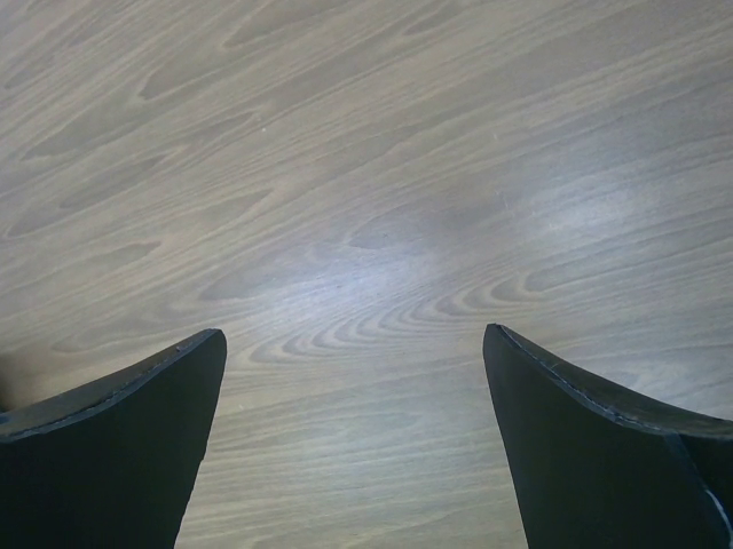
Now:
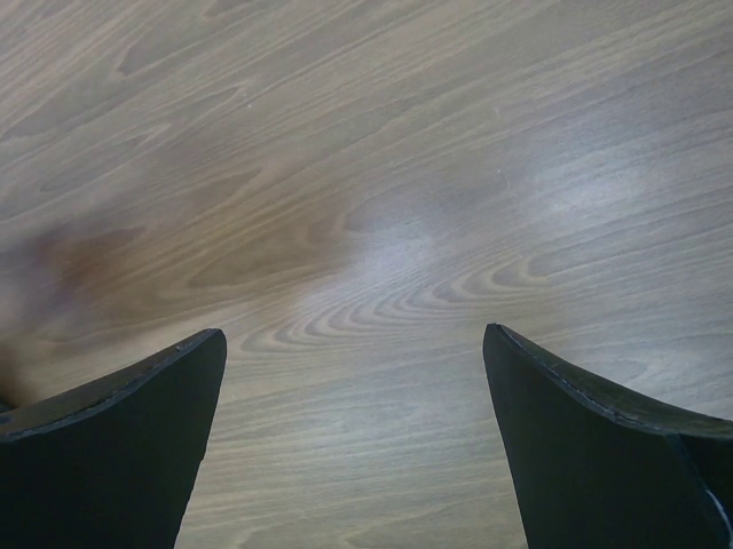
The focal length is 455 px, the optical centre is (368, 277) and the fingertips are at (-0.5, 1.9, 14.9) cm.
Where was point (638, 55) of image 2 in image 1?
[625, 88]
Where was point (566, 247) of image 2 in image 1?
[560, 264]
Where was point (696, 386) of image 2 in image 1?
[685, 395]
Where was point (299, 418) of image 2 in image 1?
[305, 427]
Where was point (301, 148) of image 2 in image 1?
[311, 170]
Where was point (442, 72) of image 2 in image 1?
[445, 101]
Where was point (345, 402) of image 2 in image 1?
[349, 411]
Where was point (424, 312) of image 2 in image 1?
[426, 325]
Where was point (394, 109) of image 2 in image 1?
[400, 134]
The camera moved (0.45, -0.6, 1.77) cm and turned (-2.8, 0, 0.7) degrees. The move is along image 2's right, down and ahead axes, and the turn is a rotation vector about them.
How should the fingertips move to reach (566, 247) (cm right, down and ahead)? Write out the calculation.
In image 1: (560, 264)
Lens distortion: small
Corrected for the turn = (560, 264) rotated by (2.8, 0, -0.7) degrees = (560, 239)
Shift in y = 239 - 247 = -8 px, too small to triangulate
Estimated depth ≈ 28.6 cm
Right of the camera = (x - centre x) · depth / focal length = (566 - 368) · 28.6 / 455 = 12.4 cm
Down from the camera = (y - centre y) · depth / focal length = (247 - 277) · 28.6 / 455 = -1.9 cm
Offset = (right, down, depth) - fingertips = (12.4, -1.9, 28.6) - (-0.5, 1.9, 14.9) = (12.9, -3.8, 13.7) cm
Is that point where the fingertips would close? no
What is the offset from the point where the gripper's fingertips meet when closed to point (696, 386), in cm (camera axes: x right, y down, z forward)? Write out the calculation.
In image 1: (685, 395)
Lens distortion: small, but the point shifts too little to triangulate reliably
Estimated depth ≈ 26.2 cm
Right of the camera ≈ 19.2 cm
Down from the camera ≈ 6.3 cm
Offset = (right, down, depth) - fingertips = (19.2, 6.3, 26.2) - (-0.5, 1.9, 14.9) = (19.7, 4.4, 11.3) cm
Is that point where the fingertips would close? no
